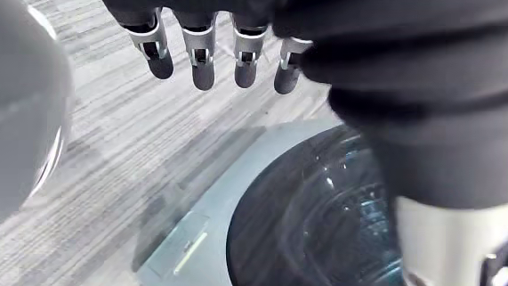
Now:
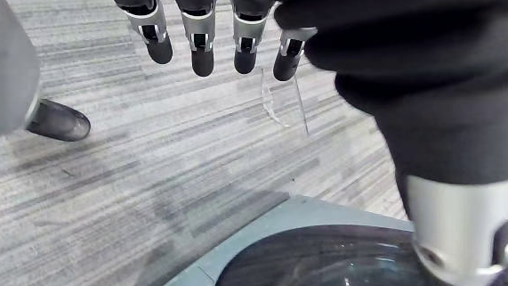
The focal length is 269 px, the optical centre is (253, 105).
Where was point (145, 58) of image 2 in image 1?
[71, 14]
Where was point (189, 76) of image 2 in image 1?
hidden
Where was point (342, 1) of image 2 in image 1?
on the gripper
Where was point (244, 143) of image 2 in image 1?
hidden
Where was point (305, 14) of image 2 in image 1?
on the gripper
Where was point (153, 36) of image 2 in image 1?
on the gripper
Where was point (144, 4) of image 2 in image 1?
on the gripper
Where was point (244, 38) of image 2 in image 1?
on the gripper
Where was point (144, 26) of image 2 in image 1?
on the gripper
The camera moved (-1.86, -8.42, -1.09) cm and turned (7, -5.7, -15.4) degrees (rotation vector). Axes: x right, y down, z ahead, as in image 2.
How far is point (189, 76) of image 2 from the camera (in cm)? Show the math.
Match in image 1: hidden, so can't triangulate
Depth by eye ~ 65.5 cm
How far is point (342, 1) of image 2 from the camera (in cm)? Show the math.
Match in image 1: it moves with the camera, so can't triangulate
Depth by eye ~ 6.3 cm
